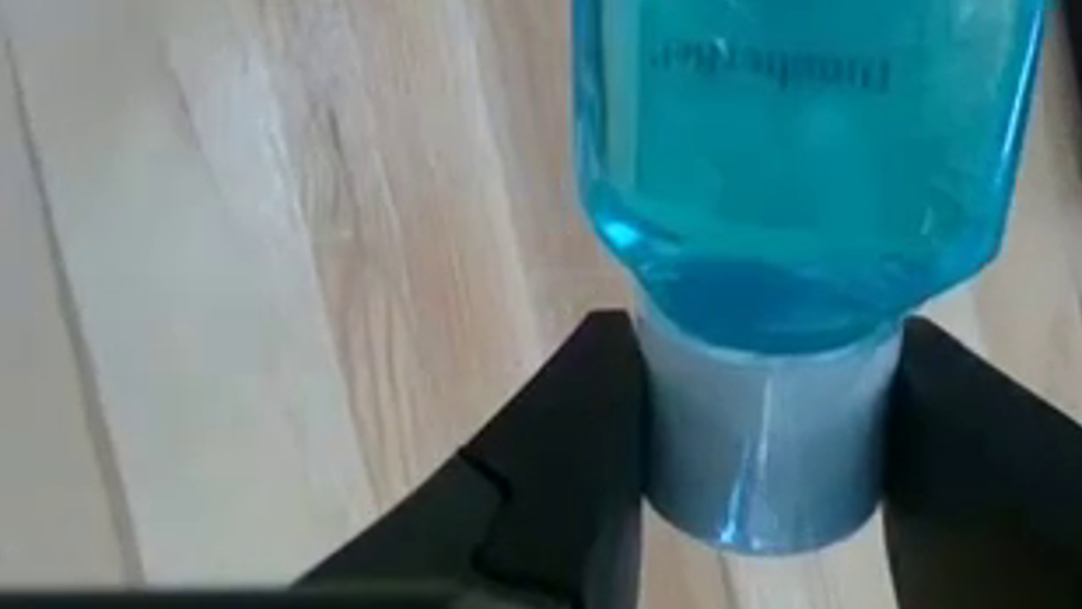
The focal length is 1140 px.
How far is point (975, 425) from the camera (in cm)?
8.0
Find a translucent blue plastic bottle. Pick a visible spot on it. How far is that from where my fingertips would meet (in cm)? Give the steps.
Where the fingertips would meet: pixel (764, 361), depth ~ 10.9 cm
Translucent blue plastic bottle: pixel (803, 19), depth ~ 7.4 cm
Forward = object depth - fingertip depth = 7.4 - 10.9 = -3.5 cm
Right of the fingertips ~ -0.1 cm
Down from the fingertips ~ -2.8 cm
Total distance = sqrt(forward**2 + right**2 + down**2) = sqrt((-3.5)**2 + (-0.1)**2 + (-2.8)**2) = 4.5 cm
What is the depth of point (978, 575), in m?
0.08
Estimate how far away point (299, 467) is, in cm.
22.4
